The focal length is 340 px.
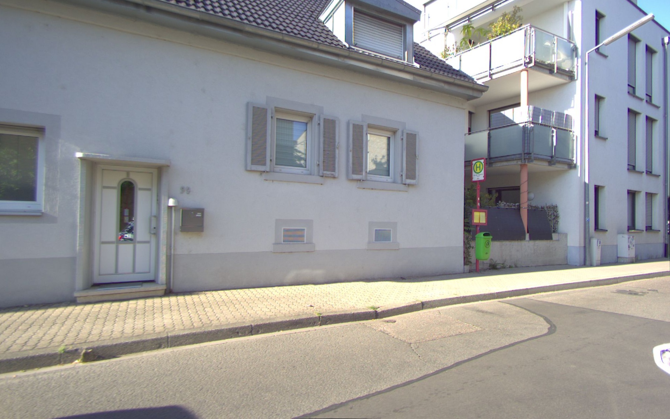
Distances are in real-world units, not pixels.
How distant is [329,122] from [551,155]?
813 centimetres

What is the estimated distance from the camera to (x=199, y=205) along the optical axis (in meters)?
6.23

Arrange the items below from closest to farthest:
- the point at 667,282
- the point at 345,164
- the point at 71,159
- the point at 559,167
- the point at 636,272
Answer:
the point at 71,159
the point at 345,164
the point at 667,282
the point at 636,272
the point at 559,167

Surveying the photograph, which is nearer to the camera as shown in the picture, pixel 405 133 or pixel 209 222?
pixel 209 222

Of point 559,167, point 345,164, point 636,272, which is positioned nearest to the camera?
point 345,164

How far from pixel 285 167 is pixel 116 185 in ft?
9.67

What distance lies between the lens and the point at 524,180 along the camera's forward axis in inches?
512

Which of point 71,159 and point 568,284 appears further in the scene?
point 568,284

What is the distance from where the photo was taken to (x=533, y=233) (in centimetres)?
1128

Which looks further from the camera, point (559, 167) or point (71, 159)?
point (559, 167)

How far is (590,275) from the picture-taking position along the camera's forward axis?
906 cm

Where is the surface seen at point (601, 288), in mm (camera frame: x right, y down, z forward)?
(5486, 1537, 7149)

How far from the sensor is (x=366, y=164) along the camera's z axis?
8.04 m

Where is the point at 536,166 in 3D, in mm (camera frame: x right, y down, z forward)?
(7338, -1627, 12672)

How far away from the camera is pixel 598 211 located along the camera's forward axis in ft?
41.8

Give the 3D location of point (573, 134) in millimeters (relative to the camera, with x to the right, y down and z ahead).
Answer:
(8070, -2550, 11774)

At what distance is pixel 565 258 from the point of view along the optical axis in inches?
449

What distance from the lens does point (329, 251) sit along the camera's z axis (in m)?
7.44

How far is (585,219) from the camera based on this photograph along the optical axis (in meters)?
12.1

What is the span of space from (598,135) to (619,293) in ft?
27.2

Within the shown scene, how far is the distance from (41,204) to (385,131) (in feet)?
22.5

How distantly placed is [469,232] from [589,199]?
5674 millimetres

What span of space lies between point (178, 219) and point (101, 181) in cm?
134
